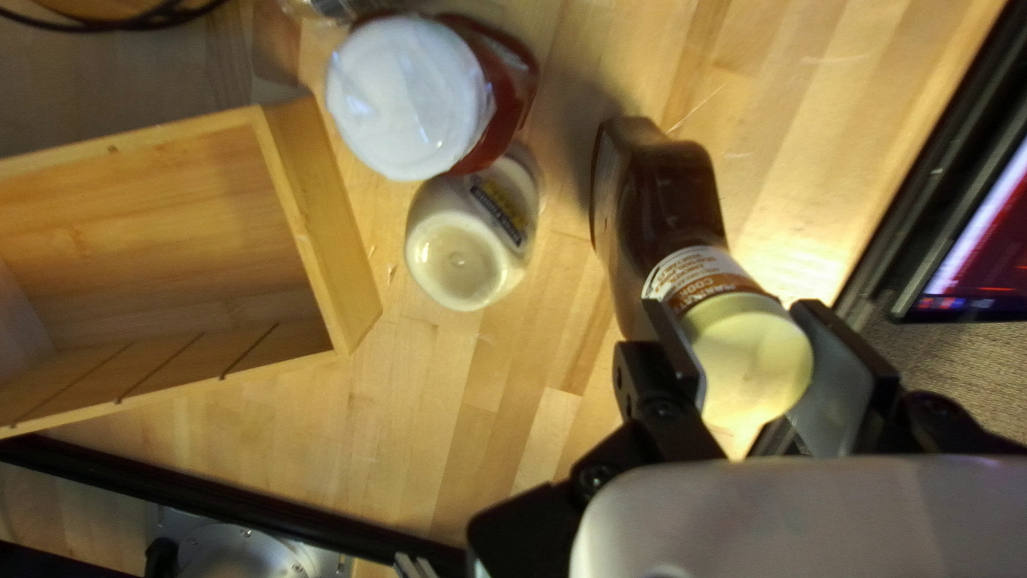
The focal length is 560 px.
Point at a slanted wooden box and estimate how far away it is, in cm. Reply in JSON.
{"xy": [187, 283], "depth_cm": 39.2}
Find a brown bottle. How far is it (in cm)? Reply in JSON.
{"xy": [658, 223], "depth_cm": 19.8}
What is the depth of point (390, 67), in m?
0.181
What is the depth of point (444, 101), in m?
0.185
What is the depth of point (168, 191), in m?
0.362
